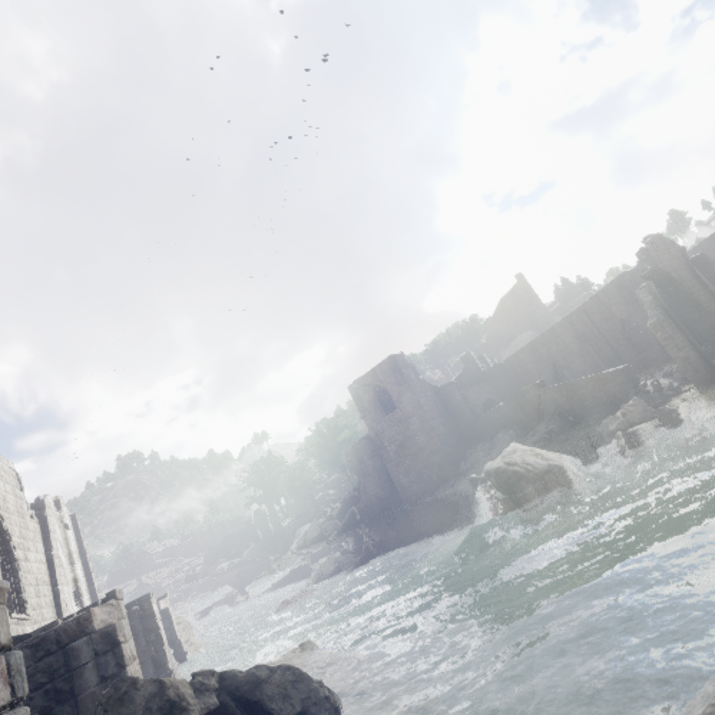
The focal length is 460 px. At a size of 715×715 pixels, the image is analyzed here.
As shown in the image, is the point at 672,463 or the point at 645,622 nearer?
the point at 645,622

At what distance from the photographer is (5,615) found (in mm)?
5441

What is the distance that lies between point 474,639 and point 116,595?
9092 mm

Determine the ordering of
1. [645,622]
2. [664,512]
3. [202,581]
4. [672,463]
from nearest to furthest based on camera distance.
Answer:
[645,622] < [664,512] < [672,463] < [202,581]

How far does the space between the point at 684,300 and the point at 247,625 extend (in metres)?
32.2

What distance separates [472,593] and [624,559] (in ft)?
18.3

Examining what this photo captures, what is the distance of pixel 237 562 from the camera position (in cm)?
6692

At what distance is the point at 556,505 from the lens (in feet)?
66.6

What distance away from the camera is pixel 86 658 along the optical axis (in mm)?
11052

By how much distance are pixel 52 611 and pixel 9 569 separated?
4044 mm

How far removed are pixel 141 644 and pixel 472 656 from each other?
14.4 meters

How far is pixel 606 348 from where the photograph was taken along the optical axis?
3648cm

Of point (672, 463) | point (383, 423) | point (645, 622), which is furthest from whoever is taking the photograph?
point (383, 423)

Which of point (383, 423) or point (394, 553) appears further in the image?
point (383, 423)

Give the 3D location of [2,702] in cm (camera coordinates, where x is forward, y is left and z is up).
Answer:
(481, 342, -330)

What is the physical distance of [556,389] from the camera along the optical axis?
30.5m

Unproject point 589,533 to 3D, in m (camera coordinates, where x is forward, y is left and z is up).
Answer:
(17.48, -8.66, -6.48)

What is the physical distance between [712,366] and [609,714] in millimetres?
21337

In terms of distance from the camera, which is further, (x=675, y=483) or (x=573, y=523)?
(x=573, y=523)

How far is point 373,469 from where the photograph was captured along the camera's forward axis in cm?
4368

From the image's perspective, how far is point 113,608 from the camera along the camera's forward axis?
12.0 metres

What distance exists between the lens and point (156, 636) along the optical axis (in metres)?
19.8

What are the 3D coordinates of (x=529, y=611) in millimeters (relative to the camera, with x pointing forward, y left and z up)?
(13226, -4781, -6948)
